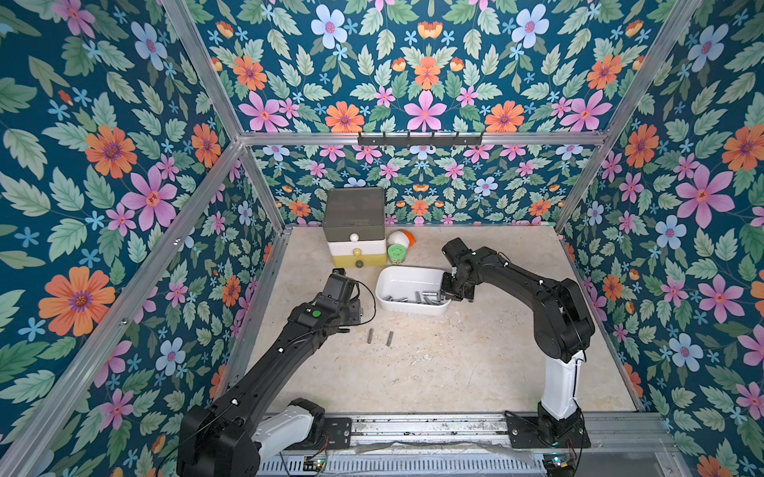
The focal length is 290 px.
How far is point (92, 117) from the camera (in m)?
0.532
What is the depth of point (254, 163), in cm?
102.2
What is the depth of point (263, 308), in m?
1.005
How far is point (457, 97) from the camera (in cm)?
86.4
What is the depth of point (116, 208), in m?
0.576
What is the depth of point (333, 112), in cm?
90.0
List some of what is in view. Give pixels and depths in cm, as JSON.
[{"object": "white orange ball toy", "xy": [402, 237], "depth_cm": 110.9}, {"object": "grey white yellow drawer box", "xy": [354, 224], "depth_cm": 94.2}]
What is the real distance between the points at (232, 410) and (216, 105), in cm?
84.5
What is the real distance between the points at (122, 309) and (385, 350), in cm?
61.8
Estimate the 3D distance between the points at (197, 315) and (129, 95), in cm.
54.0
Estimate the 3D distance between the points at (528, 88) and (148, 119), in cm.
96.3
